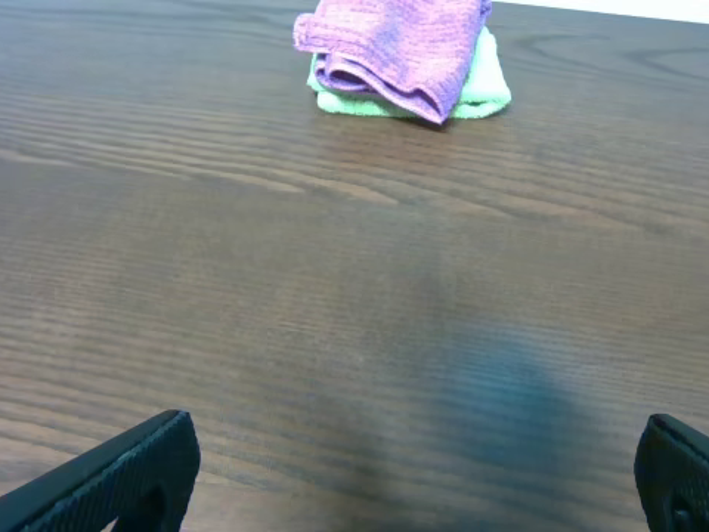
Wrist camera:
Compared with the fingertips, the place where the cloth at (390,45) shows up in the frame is higher.
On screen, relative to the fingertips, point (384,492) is lower.
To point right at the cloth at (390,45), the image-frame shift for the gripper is up.
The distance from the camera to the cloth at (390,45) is 13.7 inches.
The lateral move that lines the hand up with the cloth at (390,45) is 0.6 inches left.
